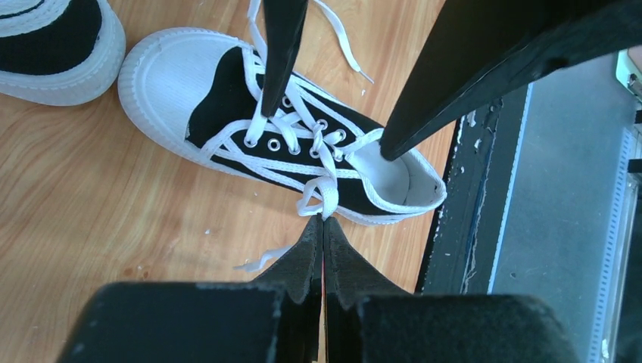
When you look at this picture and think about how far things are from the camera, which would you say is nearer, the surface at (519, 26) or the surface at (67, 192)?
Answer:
The surface at (519, 26).
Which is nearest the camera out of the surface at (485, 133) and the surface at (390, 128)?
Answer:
The surface at (390, 128).
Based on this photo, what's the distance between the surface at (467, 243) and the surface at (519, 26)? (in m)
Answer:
Roughly 0.360 m.
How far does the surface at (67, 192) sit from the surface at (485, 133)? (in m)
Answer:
Roughly 0.438 m.
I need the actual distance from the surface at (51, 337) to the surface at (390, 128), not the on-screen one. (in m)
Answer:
Roughly 0.244 m.
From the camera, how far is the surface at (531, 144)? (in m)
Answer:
Roughly 0.476 m.
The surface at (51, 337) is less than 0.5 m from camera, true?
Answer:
Yes.
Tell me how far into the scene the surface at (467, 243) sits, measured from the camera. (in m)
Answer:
Roughly 0.409 m.
